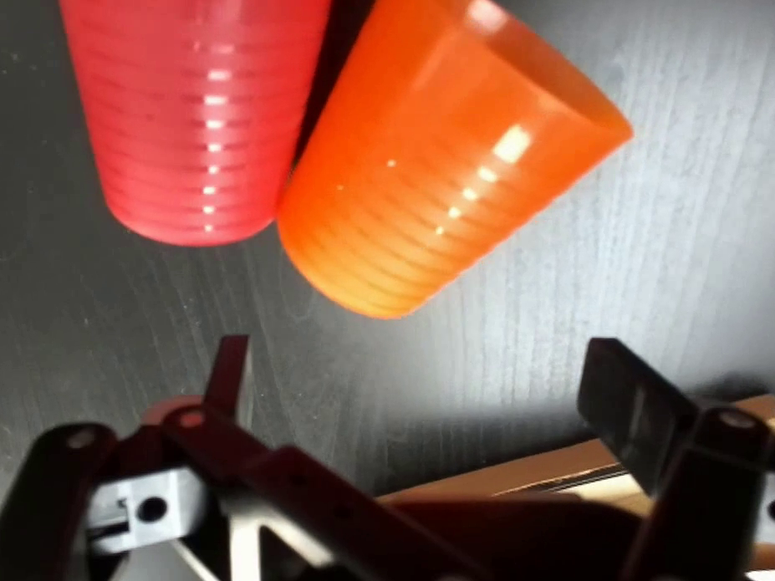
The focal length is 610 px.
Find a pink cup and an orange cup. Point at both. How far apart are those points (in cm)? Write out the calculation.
Pink cup: pixel (198, 118), depth ~ 15.9 cm
Orange cup: pixel (428, 168), depth ~ 14.9 cm
Offset in the image plane ~ 6.0 cm
Depth offset = 15.9 - 14.9 = 1.0 cm
Distance = sqrt(offset in the image plane**2 + depth offset**2) = sqrt(6.0**2 + 1.0**2) = 6.1 cm
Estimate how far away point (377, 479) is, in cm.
29.3
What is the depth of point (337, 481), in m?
0.09
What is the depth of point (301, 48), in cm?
16.2
